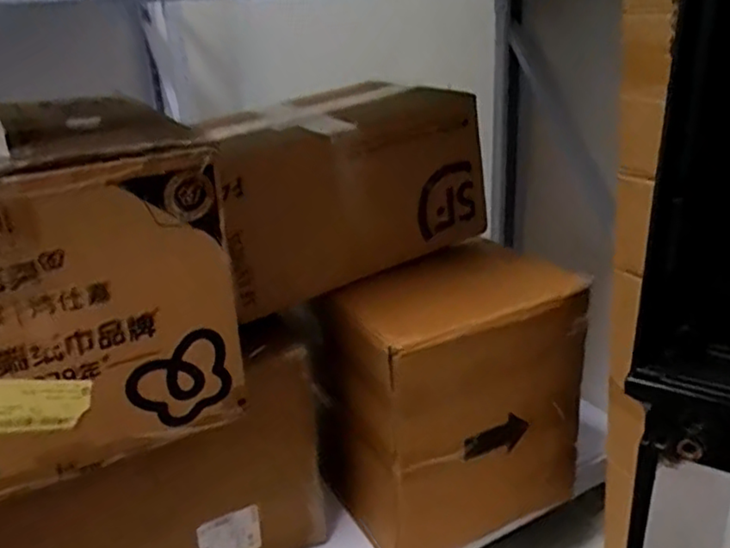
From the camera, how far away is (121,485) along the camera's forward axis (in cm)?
76.1

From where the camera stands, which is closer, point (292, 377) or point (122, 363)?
point (122, 363)

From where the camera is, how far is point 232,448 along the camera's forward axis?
818mm

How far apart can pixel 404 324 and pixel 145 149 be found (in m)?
0.476

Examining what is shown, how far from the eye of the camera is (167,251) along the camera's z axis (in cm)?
63.7

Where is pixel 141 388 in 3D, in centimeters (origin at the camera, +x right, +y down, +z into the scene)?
(-21.7, 11.1, 65.9)

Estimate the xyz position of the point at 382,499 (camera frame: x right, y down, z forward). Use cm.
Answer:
(2.3, 29.4, 88.6)

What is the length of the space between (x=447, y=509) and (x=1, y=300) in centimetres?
61.3

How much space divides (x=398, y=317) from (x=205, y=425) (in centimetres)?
33.9

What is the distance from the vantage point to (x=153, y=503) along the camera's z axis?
2.614ft

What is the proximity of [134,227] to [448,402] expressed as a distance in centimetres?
44.5

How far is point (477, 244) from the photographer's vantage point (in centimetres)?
100.8

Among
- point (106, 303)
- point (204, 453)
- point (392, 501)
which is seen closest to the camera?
point (106, 303)

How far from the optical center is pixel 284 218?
0.834 m

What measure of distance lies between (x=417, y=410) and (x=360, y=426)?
0.426 feet

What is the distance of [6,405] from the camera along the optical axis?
2.002 feet

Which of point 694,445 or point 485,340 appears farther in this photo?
point 485,340

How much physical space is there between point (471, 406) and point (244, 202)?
1.253 ft

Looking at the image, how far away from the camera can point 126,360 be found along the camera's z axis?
64.8 centimetres

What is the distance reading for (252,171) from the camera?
0.791 metres

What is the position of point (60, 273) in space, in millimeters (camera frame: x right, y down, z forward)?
(-271, 0, 605)

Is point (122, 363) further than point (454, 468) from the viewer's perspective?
No

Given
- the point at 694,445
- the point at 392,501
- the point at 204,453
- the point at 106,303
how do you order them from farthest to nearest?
1. the point at 392,501
2. the point at 204,453
3. the point at 106,303
4. the point at 694,445
